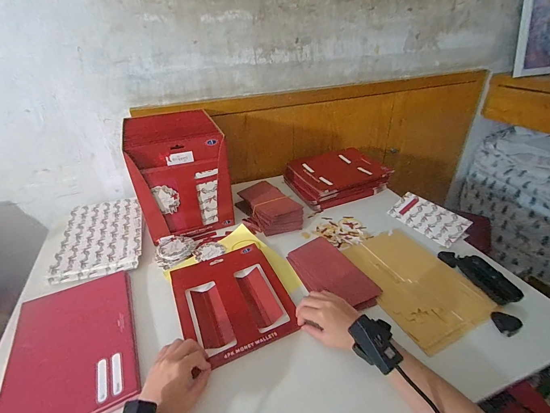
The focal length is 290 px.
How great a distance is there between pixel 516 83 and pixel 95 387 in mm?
1593

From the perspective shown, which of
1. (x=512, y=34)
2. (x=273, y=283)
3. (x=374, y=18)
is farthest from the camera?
(x=512, y=34)

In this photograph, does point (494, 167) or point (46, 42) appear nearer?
point (46, 42)

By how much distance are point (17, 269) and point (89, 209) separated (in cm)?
27.8

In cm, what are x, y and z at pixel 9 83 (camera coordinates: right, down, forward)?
(-60.1, -27.9, 65.0)

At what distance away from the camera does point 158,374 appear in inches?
15.02

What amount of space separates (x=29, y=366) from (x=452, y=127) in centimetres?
156.7

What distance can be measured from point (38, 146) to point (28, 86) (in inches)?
5.55

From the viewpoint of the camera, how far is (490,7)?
1039mm

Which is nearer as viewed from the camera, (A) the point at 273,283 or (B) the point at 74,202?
(A) the point at 273,283

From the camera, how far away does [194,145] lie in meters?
0.62

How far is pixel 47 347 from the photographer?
0.46 meters

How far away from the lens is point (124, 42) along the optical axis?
2.281 feet

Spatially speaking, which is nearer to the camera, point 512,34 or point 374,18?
point 374,18

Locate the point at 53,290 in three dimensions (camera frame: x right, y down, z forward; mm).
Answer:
(-433, 164, 562)

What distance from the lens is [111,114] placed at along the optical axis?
2.449 ft

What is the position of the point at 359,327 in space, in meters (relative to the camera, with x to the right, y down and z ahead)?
(0.113, 0.162, 0.384)

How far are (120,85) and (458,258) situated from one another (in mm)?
893

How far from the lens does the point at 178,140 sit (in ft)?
2.01

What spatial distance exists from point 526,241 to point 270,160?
3.722 feet

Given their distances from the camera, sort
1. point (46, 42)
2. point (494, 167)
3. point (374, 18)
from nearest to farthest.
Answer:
point (46, 42) → point (374, 18) → point (494, 167)

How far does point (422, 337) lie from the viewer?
47.0 centimetres

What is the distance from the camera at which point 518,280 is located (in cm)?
55.3
